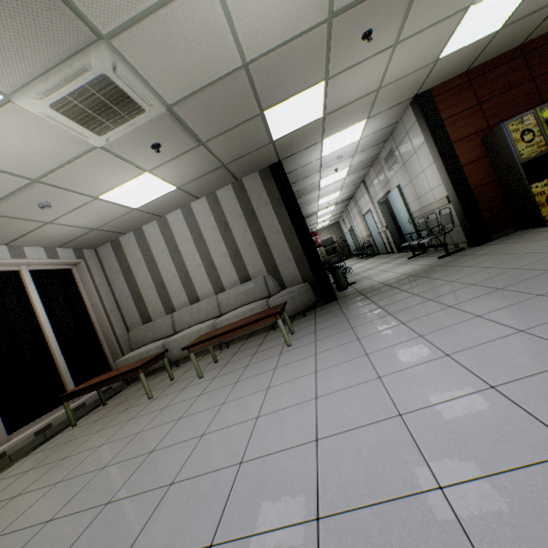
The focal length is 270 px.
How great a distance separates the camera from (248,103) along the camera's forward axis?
371 cm

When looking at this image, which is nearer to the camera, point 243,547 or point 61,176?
point 243,547

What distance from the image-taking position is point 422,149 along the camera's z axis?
20.0ft

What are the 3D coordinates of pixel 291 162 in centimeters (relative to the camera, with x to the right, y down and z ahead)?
(41, -259, 635)

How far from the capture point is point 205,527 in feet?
4.32

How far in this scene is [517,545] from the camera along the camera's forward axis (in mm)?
792

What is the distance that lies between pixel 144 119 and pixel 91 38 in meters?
0.99

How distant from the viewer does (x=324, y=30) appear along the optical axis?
3.02 meters

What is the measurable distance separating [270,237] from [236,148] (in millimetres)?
2017

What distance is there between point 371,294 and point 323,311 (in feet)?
3.13

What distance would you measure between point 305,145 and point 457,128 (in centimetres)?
303

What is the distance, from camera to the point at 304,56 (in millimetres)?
3275

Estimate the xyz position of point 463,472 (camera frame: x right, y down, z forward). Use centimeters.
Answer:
(74, 77, 107)

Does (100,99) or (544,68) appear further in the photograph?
(544,68)

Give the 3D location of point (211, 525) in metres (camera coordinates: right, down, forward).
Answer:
(-0.30, 1.20, 1.31)

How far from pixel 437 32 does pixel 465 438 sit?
16.7 ft

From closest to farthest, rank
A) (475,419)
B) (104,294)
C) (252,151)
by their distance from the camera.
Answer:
1. (475,419)
2. (252,151)
3. (104,294)

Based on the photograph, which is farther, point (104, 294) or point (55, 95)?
point (104, 294)

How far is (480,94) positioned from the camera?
538 cm

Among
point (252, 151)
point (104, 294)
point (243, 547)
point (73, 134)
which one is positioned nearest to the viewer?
point (243, 547)

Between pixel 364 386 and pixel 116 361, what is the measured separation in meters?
5.70

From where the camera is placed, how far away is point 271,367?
10.7ft

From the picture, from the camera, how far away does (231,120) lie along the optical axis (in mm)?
3924
